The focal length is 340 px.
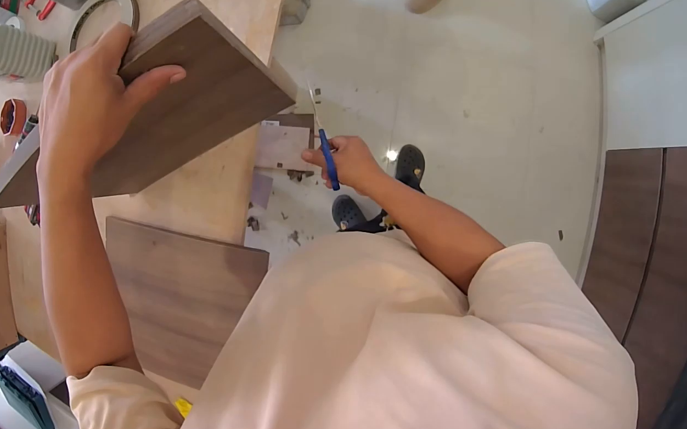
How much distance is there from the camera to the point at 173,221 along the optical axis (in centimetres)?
58.5

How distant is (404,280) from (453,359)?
5.19 inches

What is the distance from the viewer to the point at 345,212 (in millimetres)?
1338

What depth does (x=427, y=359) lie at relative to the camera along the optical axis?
0.735 ft

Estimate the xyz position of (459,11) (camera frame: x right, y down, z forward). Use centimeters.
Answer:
(51.7, -85.8, 120.4)

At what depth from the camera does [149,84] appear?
0.728 ft

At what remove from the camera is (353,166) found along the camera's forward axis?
19.91 inches

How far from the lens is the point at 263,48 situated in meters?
0.534

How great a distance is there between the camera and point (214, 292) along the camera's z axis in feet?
1.901

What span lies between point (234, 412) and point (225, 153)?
0.441 m

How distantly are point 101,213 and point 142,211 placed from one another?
12.2 centimetres

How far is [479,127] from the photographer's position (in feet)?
4.204

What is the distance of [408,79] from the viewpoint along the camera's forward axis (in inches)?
50.17

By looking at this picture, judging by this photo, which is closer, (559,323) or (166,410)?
(559,323)

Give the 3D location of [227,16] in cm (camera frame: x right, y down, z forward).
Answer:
(-22.1, -37.5, 53.8)

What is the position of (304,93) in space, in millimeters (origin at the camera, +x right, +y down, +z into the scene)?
(-160, -501, 1333)

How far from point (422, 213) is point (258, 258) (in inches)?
11.59

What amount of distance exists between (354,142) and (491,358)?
400mm

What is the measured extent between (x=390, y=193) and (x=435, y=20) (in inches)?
43.82
